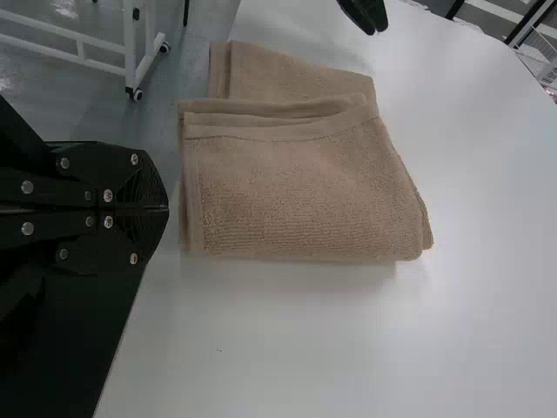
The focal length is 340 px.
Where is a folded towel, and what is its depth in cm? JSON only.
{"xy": [296, 192], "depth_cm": 24.0}
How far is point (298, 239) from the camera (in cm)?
22.7
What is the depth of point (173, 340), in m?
0.20
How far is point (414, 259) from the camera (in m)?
0.29
